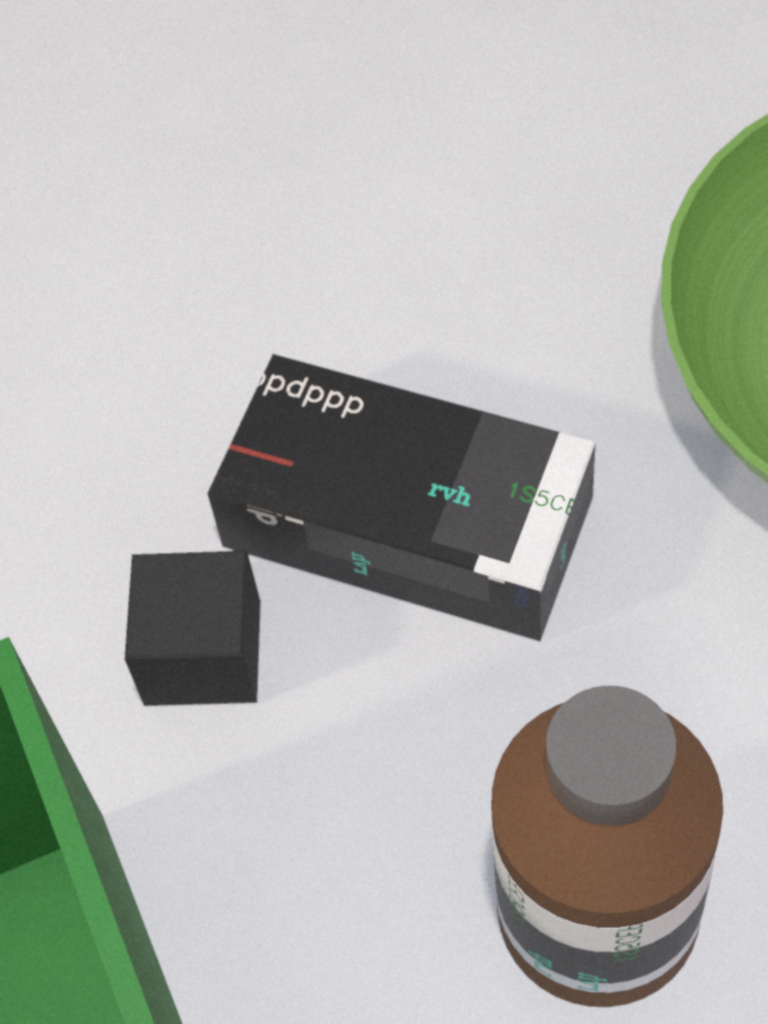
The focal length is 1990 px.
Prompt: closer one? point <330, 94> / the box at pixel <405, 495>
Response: the box at pixel <405, 495>

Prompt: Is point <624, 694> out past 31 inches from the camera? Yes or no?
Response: no

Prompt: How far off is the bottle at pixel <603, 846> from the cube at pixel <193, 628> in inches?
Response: 6.2 inches

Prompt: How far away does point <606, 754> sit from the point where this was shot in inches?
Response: 18.1 inches

